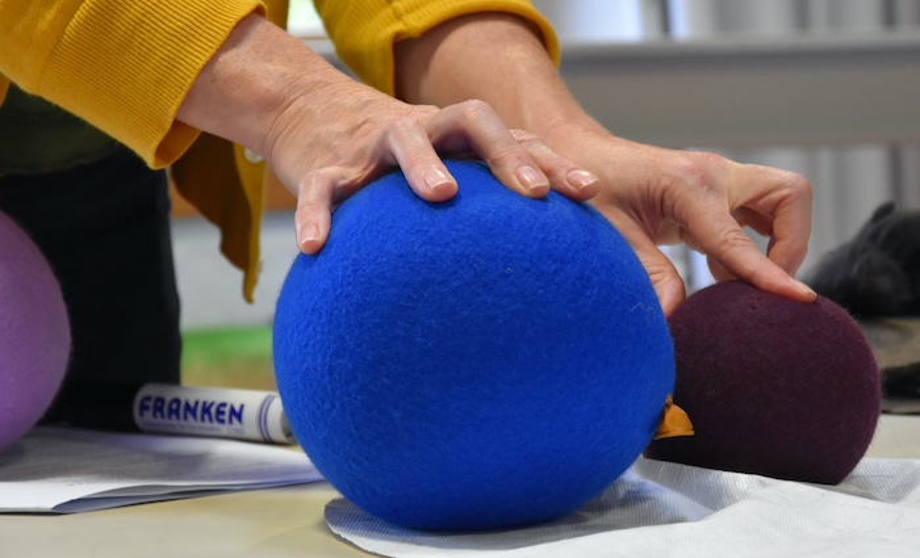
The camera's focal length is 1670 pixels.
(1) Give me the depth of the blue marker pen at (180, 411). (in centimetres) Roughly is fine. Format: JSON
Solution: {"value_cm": 108}
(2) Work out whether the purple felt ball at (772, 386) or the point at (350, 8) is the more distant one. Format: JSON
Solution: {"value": "point at (350, 8)"}
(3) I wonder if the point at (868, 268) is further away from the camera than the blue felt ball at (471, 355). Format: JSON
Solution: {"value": true}
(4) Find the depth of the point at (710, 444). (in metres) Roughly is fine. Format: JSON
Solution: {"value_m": 0.84}
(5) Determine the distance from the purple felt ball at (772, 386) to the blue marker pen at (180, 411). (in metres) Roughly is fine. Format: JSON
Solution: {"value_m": 0.43}
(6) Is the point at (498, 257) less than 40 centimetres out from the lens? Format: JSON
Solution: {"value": false}
